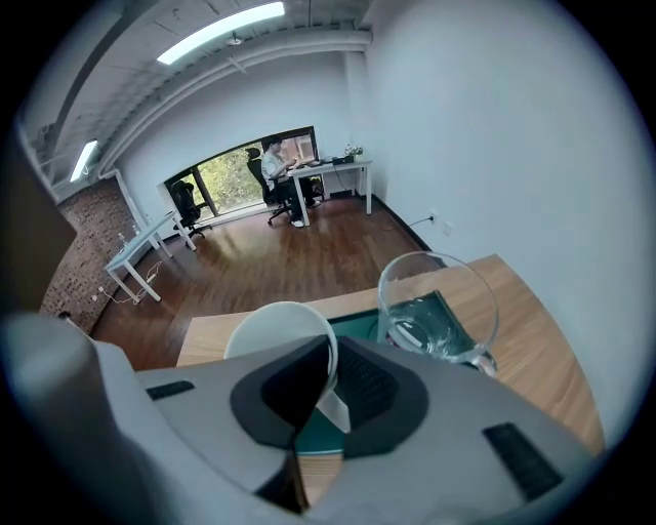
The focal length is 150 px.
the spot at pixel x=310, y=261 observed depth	5.3 ft
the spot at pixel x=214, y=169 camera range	8.2 ft
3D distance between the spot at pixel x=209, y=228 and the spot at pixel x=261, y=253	7.3 ft
